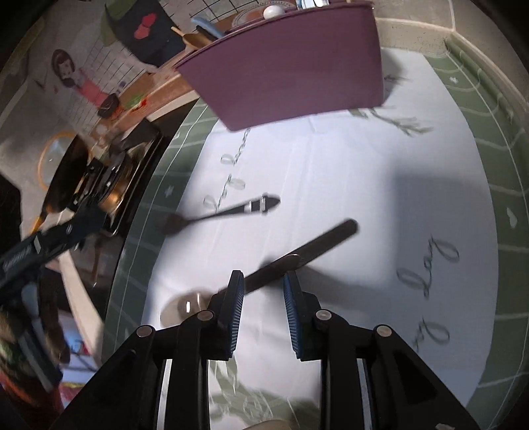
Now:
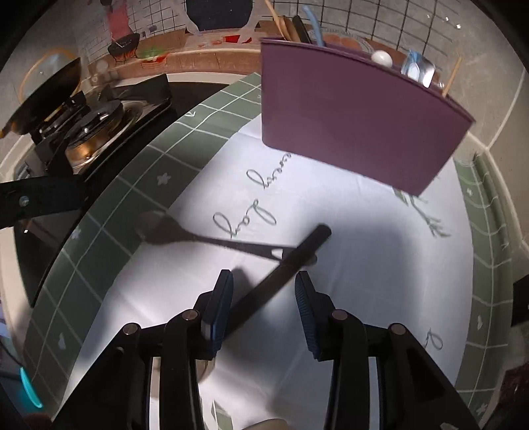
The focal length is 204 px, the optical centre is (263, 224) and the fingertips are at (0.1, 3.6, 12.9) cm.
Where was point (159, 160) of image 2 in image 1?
[163, 179]
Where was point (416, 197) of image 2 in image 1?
[379, 108]
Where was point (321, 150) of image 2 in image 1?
[269, 113]
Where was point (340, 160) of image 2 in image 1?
[287, 113]
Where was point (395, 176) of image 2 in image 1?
[343, 99]
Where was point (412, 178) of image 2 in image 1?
[362, 92]
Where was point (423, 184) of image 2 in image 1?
[377, 92]
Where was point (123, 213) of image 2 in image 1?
[149, 225]
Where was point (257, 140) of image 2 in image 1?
[224, 131]
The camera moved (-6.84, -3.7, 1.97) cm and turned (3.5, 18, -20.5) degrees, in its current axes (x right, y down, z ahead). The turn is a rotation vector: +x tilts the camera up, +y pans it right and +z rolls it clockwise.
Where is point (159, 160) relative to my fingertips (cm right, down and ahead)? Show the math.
Match in image 1: (163, 179)
Lens distortion: significant, but it mostly cancels in the depth
With the camera's turn undone = (163, 179) rotated by (-3.5, -18, 20.5) degrees = (98, 132)
Shift in x = 98 - 159 = -61 px
Pixels from centre = 98 - 263 = -165 px
Depth = (focal length * move right - pixels from centre * move ahead) / shift = (204 * (-6.84) - (-165) * 1.97) / (-61) = (-1395.36 - (-325.05)) / (-61) = -1070.31 / (-61) = 17.5 cm
Right of the camera ≈ -10.3 cm
Down from the camera ≈ -6.3 cm
From the fingertips = (right, down, depth) - fingertips = (-10.3, -6.3, 17.5) - (0.1, 3.6, 12.9) = (-10.4, -9.9, 4.6) cm
Between the fingers? no
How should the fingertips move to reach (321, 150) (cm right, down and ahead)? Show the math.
Match in image 1: (269, 113)
Lens distortion: significant, but it mostly cancels in the depth
With the camera's turn undone = (269, 113) rotated by (-3.5, -18, 20.5) degrees = (242, 125)
Shift in x = 242 - 321 = -79 px
Pixels from centre = 242 - 263 = -21 px
Depth = (focal length * move right - pixels from centre * move ahead) / shift = (204 * (-6.84) - (-21) * 1.97) / (-79) = (-1395.36 - (-41.37)) / (-79) = -1353.99 / (-79) = 17.1 cm
Right of the camera ≈ 5.3 cm
Down from the camera ≈ -6.8 cm
From the fingertips = (right, down, depth) - fingertips = (5.3, -6.8, 17.1) - (0.1, 3.6, 12.9) = (5.2, -10.4, 4.2) cm
Between the fingers? no
